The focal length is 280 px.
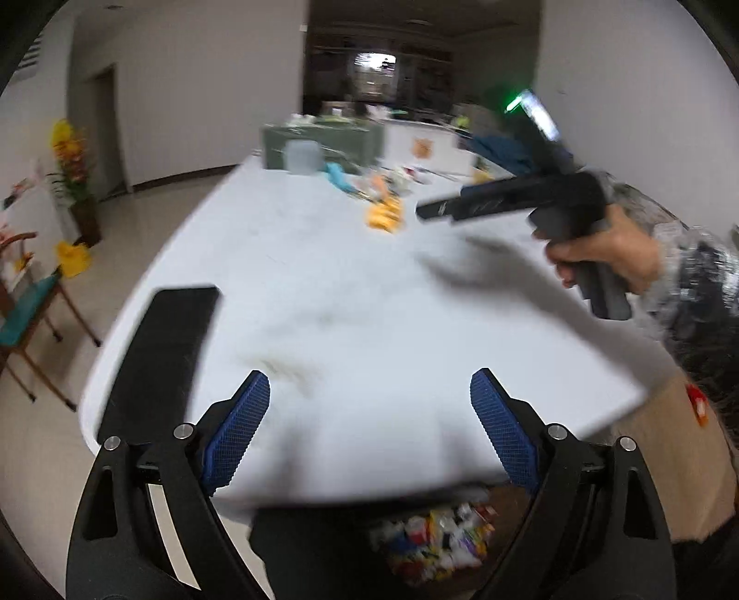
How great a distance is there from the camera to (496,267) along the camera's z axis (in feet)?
1.014

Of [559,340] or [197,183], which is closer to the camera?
[559,340]

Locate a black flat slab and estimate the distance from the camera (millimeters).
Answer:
[163, 351], 173 millimeters

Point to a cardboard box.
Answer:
(680, 456)

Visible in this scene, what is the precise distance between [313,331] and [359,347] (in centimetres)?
3.8

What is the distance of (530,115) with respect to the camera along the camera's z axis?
13.4 centimetres

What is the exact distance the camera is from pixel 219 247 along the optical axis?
11.77 inches

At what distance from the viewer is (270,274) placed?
0.871 feet

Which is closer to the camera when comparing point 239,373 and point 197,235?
point 239,373

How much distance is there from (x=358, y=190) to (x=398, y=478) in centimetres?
42.3

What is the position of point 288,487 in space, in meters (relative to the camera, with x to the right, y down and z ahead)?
(-0.045, 0.102, 0.126)

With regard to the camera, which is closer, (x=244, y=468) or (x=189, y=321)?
(x=244, y=468)

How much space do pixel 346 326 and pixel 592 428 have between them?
0.718 ft

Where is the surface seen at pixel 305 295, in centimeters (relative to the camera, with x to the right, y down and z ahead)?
(-5.8, -0.4, 24.7)

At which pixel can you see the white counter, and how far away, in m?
(346,296), 0.250 m

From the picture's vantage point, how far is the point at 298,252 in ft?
0.975

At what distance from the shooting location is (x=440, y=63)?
4091 millimetres

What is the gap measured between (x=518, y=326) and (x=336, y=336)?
16.4 cm

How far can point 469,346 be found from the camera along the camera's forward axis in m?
0.215

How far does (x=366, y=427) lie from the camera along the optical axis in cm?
16.0
